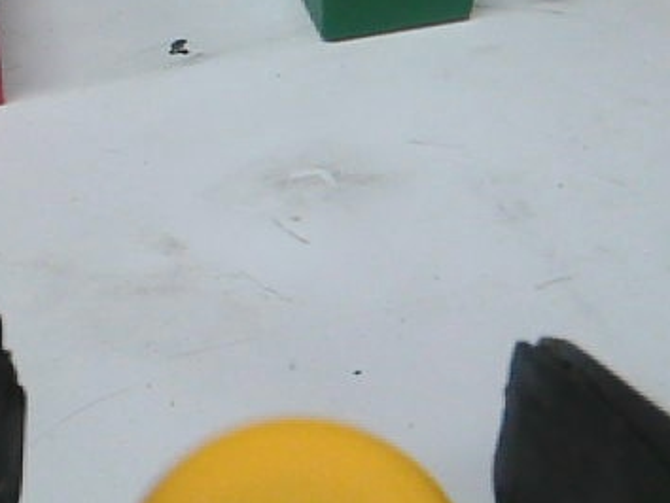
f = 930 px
**Tell me the distance from the viewpoint to the spot at (154,207).
Options: 234 mm | 165 mm**
234 mm

**Q: distance between the spot at (178,201) and the spot at (152,381)?
Options: 34 mm | 53 mm | 22 mm | 82 mm**
53 mm

**What's the depth of the spot at (404,428) in this frame?
Options: 339 mm | 197 mm**
197 mm

